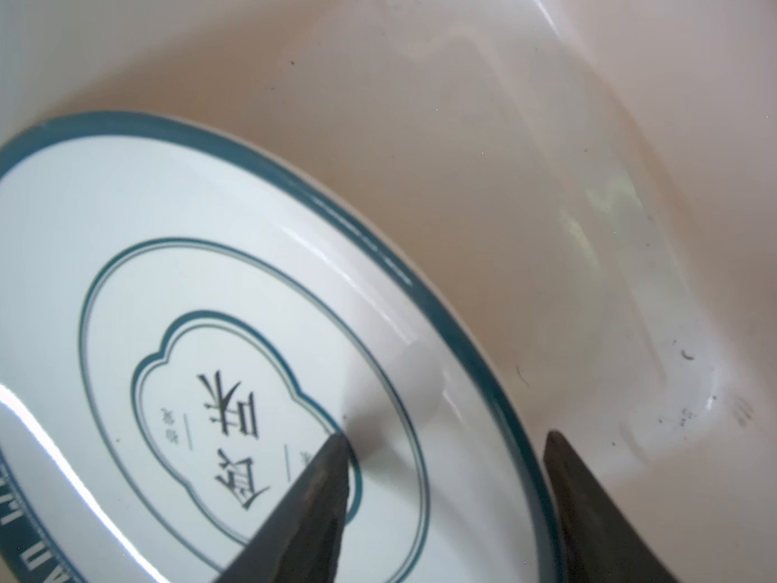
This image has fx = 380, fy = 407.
(1) What move do the gripper fingers need, in their own frame, to reach the plate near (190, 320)? Measure in inches. Round it. Just the number. Count right and down and forward as positive.
Solution: (-3, -1, 1)
